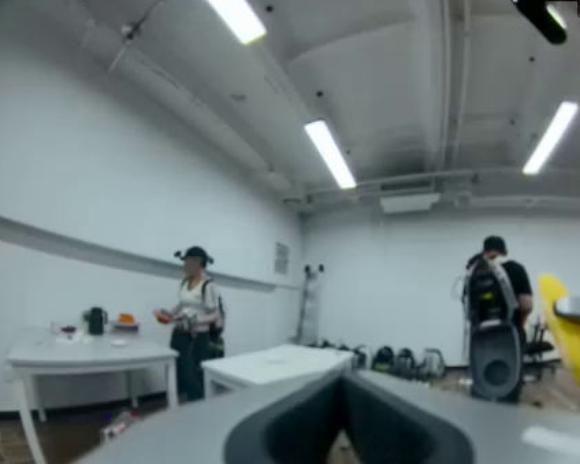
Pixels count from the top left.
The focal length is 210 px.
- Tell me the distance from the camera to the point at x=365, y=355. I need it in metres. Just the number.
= 2.72
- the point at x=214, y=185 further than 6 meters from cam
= No.
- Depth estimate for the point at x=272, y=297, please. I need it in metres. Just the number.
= 3.63
